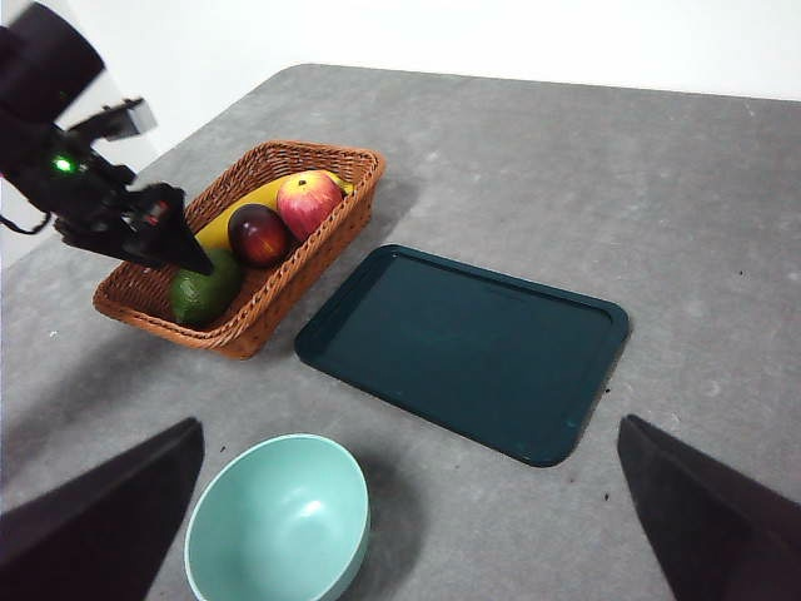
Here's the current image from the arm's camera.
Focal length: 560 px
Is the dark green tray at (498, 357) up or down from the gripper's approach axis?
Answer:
down
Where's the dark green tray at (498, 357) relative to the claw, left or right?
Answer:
right
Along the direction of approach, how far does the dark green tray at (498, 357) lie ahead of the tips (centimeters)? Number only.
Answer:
32.1
